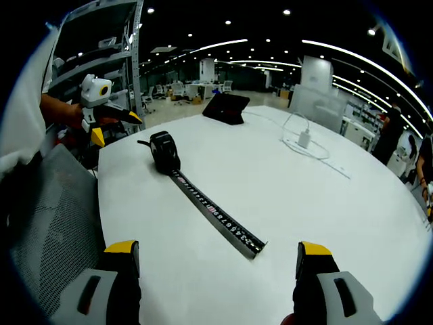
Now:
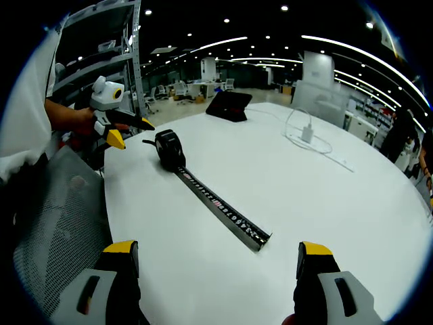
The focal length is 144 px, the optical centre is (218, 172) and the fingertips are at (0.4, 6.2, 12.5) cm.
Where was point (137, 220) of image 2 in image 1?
[130, 223]
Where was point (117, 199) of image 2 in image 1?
[110, 200]
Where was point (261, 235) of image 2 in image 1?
[257, 243]
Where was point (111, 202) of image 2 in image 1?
[104, 203]
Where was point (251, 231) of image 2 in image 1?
[246, 238]
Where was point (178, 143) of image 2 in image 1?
[173, 145]
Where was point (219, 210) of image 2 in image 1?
[214, 216]
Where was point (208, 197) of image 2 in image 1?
[203, 202]
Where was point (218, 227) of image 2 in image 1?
[212, 233]
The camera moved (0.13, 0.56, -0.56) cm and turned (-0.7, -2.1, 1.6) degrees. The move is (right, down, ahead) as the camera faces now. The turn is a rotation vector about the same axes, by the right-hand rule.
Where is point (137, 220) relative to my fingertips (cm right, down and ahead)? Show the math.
Same point in image 1: (130, 223)
Lens distortion: too large to triangulate
Estimated depth: about 21.1 cm
Right of the camera: about -14.2 cm
Down from the camera: about 8.4 cm
From the fingertips = (right, down, depth) - fingertips = (-14.2, 8.4, 21.1) - (0.4, 6.2, 12.5) = (-14.6, 2.2, 8.6) cm
Between the fingers? no
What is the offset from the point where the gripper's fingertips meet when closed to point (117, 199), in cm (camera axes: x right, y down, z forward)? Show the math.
Same point in image 1: (110, 200)
Lens distortion: too large to triangulate
Estimated depth: about 24.5 cm
Right of the camera: about -21.4 cm
Down from the camera: about 5.8 cm
From the fingertips = (right, down, depth) - fingertips = (-21.4, 5.8, 24.5) - (0.4, 6.2, 12.5) = (-21.8, -0.4, 12.0) cm
Between the fingers? no
